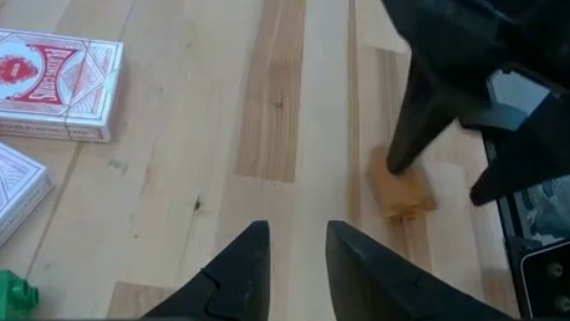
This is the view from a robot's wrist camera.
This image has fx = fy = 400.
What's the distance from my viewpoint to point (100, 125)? 22.3 cm.
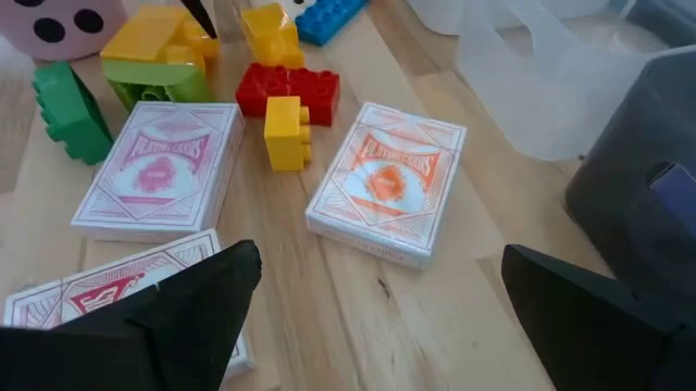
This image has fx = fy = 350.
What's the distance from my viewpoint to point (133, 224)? 17.5 cm.
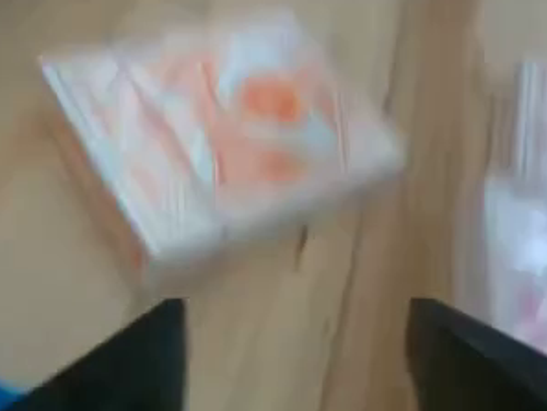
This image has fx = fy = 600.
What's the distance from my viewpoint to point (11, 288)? 14.0 cm.
